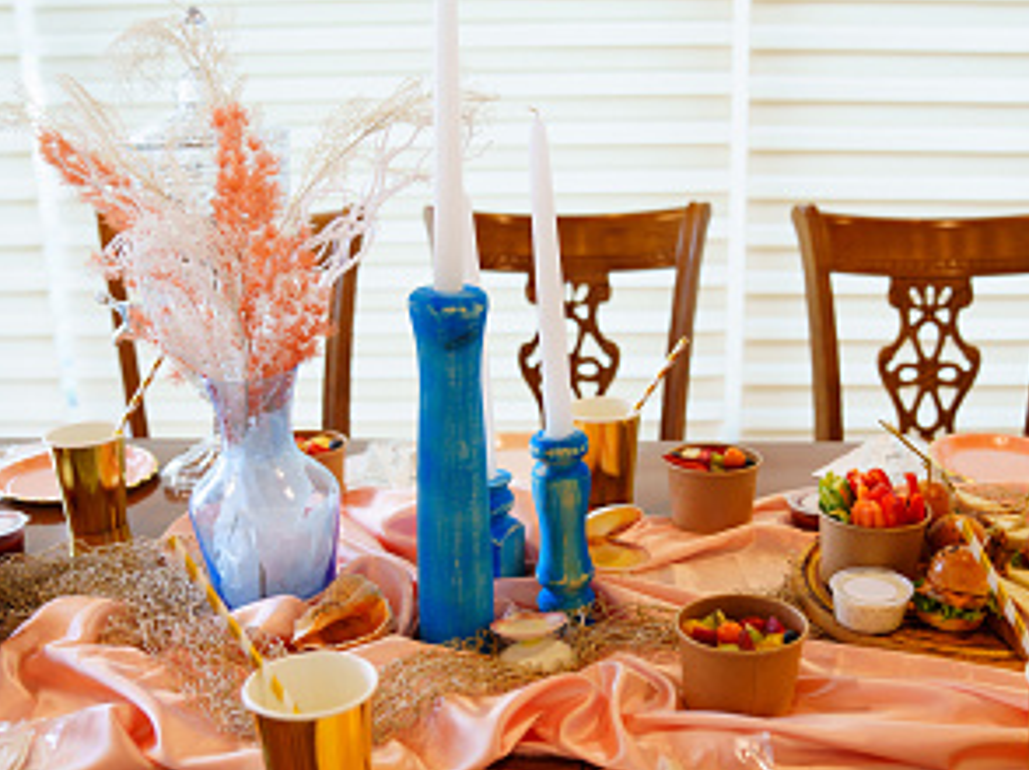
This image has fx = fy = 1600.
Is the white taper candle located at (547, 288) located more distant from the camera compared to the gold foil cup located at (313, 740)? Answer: yes
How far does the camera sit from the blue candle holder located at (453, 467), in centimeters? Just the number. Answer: 107.7
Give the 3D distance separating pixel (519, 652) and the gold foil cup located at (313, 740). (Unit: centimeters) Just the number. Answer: 21.4
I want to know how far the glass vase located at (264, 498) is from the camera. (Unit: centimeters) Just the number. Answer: 115.5
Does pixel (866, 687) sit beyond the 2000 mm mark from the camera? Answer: no
